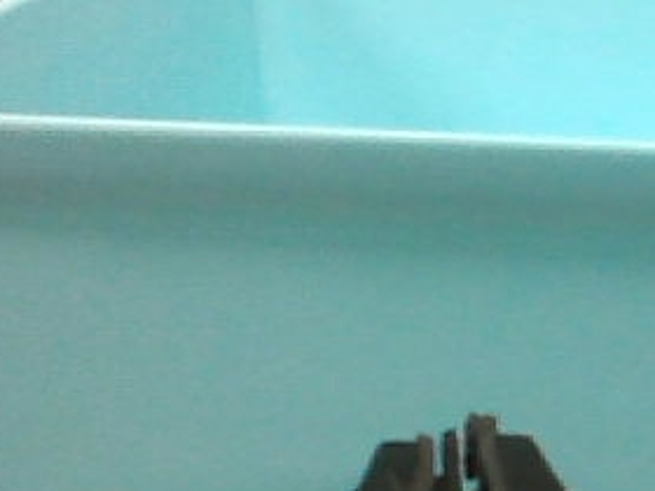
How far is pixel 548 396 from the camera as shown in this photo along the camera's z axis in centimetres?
19.6

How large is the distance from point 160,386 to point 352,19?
0.305 meters

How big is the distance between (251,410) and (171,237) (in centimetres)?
3.6

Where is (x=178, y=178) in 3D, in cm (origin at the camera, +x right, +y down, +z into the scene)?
(-2.4, -1.1, 18.8)

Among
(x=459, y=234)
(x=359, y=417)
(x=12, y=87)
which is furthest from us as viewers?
(x=12, y=87)

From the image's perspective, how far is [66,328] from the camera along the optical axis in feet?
0.674

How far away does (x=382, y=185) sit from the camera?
18.2 cm

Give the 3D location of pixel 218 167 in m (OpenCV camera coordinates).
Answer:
(-0.017, -0.012, 0.186)

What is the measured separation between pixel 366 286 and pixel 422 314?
11 millimetres

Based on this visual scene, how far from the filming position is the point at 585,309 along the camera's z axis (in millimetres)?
187

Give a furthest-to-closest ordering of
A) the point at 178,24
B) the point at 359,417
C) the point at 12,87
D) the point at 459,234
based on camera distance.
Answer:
the point at 178,24
the point at 12,87
the point at 359,417
the point at 459,234

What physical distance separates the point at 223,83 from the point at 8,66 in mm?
175

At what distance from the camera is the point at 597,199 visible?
0.177 m

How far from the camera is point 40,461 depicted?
22.1 cm

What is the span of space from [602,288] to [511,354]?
0.020 metres

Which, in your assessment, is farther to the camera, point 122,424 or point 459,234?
point 122,424

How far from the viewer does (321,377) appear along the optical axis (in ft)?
0.662

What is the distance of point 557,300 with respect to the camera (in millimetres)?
187

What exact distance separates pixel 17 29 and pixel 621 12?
27.3cm

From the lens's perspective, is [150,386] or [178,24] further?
[178,24]

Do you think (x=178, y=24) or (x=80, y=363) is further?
(x=178, y=24)

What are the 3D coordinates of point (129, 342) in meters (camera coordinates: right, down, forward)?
(-0.034, 0.017, 0.205)

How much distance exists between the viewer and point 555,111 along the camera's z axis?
1.588 ft
